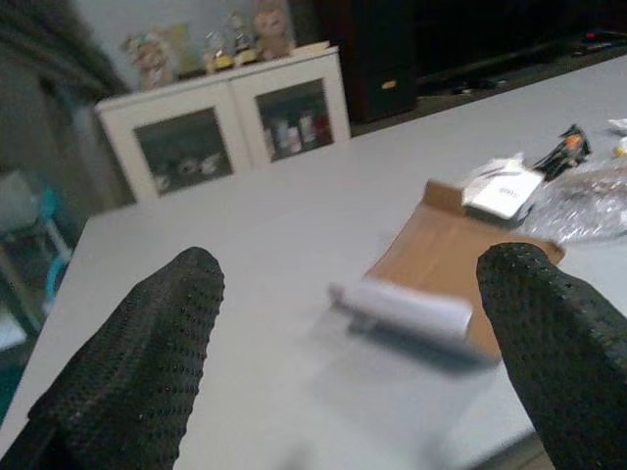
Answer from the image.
the depth at pixel (476, 425)? [mm] Tell me briefly. The image puts pixel (476, 425) at a depth of 242 mm.
Report the depth value at pixel (403, 435). [mm] Tell me briefly. Measured from the camera, pixel (403, 435) is 245 mm away.
how far away is pixel (597, 361) from the camera in this shot
[mm] Tell me briefly. Looking through the camera, pixel (597, 361) is about 61 mm away.
which of pixel (479, 362) and pixel (545, 358) does the camera see from farther away
Answer in a sentence. Between pixel (545, 358) and pixel (479, 362), the one that lies farther from the camera is pixel (479, 362).
